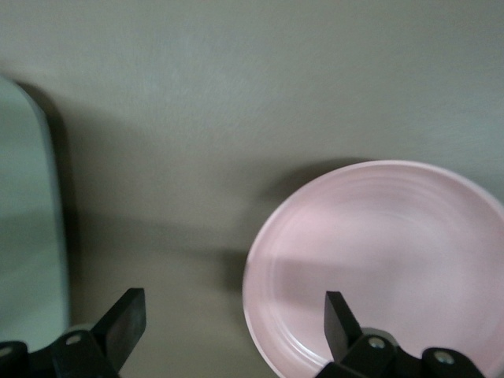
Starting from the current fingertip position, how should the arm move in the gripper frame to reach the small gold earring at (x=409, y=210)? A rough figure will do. Not in the image
